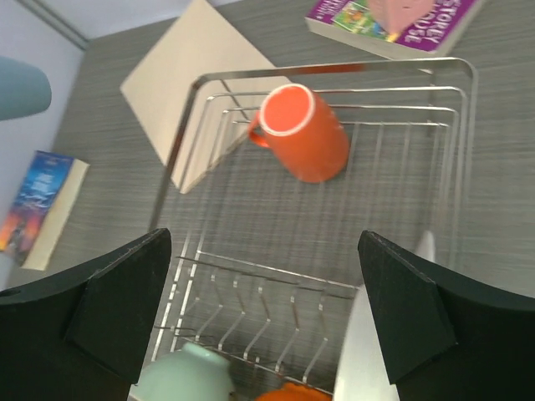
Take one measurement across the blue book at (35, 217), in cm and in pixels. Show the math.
Physical size ≈ 20.9 cm
Edges: (16, 263), (63, 155)
Size in the image = √((63 - 16)² + (263 - 155)²) = 118 px
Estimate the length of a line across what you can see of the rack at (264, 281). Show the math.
Physical size ≈ 33.8 cm
Edges: (151, 223), (461, 230)
Size in the image = √((461 - 151)² + (230 - 223)²) = 310 px
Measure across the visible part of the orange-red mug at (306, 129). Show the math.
Physical size ≈ 7.5 cm
Edges: (281, 161), (327, 104)
Size in the image = √((327 - 281)² + (161 - 104)²) = 73 px
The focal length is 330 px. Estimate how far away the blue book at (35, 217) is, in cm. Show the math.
Depth = focal length × physical size / size in the image = 330 × 20.9 / 118 = 58.4 cm
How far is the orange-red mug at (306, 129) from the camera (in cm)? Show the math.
Depth = focal length × physical size / size in the image = 330 × 7.5 / 73 = 33.9 cm
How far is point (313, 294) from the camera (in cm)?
38.3
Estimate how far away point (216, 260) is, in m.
0.45
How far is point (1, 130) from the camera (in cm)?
63.0
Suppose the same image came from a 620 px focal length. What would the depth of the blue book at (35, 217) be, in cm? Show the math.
Depth = focal length × physical size / size in the image = 620 × 20.9 / 118 = 109.8 cm
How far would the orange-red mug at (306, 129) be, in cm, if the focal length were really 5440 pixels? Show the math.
Depth = focal length × physical size / size in the image = 5440 × 7.5 / 73 = 558.9 cm
